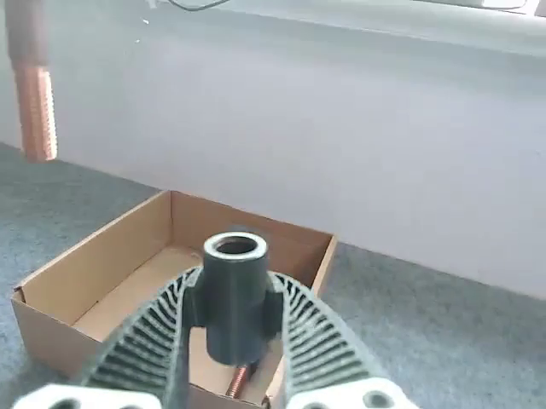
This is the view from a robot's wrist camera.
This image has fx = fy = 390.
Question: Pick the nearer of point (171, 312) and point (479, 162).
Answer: point (171, 312)

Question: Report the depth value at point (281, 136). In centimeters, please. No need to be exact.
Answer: 47

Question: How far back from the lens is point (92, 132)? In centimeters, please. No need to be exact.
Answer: 59

